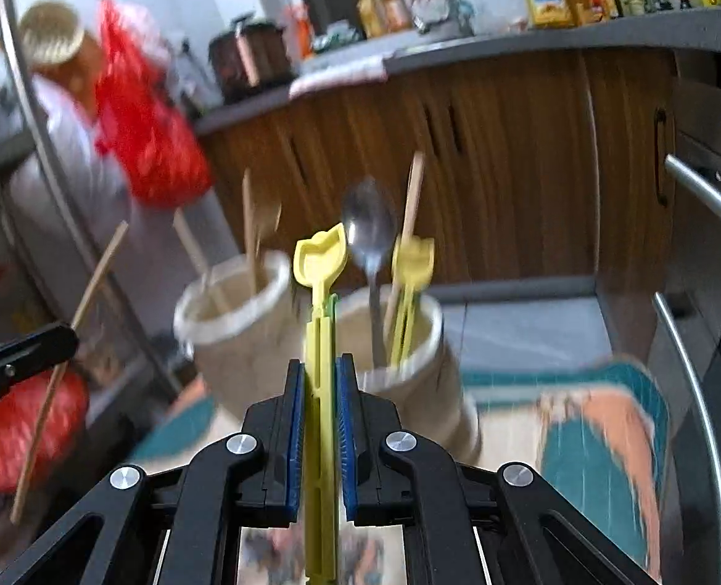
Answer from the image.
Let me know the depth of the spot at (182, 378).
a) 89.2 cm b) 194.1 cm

a) 89.2 cm

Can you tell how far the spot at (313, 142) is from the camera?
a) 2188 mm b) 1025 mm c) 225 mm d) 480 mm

b) 1025 mm

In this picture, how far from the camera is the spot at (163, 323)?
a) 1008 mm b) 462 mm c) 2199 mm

a) 1008 mm

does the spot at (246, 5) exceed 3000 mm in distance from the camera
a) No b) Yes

a) No

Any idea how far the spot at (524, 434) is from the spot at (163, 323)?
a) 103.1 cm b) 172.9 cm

a) 103.1 cm

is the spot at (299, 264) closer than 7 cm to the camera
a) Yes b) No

b) No

